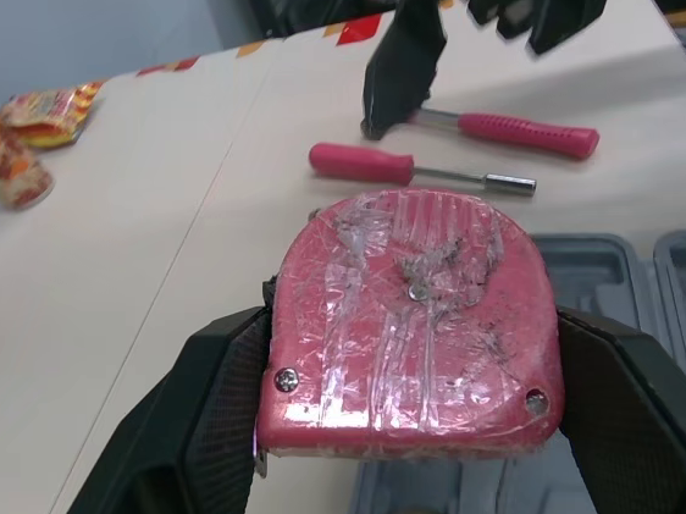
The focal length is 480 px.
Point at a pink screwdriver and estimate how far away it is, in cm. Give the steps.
Position in the image: (361, 164)
Edge pixels: (308, 157), (535, 187)
Span in the image = sqrt((535 - 308)^2 + (187 - 157)^2) = 229 px
Real span: about 16.3 cm
Depth = focal length * real span / span in the image = 480 * 16.3 / 229 = 34.2 cm
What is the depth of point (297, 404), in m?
0.086
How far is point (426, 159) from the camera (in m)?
0.355
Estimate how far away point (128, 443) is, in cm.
6.2
